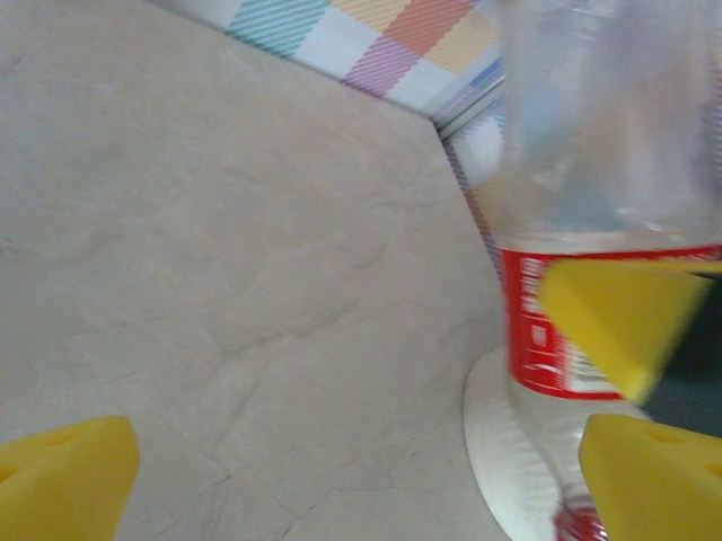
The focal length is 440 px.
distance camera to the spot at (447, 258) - 579 mm
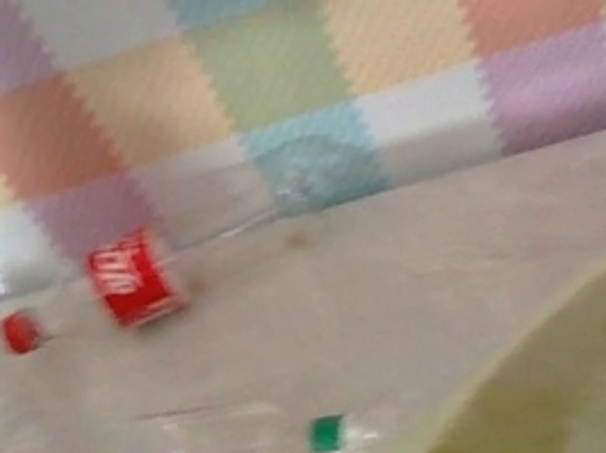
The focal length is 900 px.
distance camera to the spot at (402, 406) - 525 mm
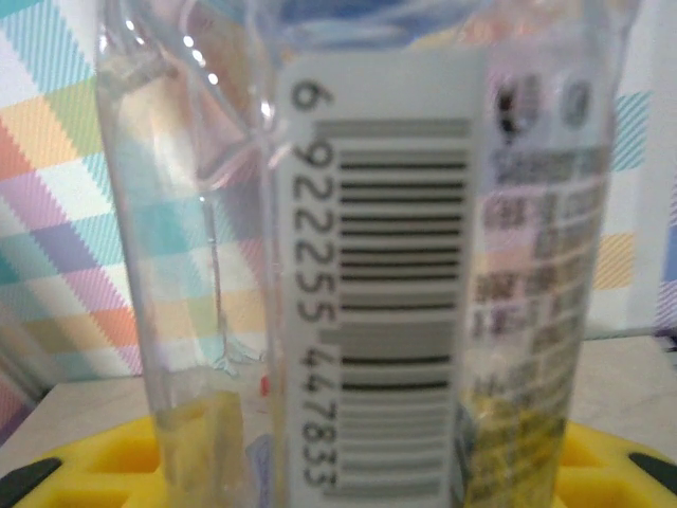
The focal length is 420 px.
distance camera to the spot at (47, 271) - 719 mm
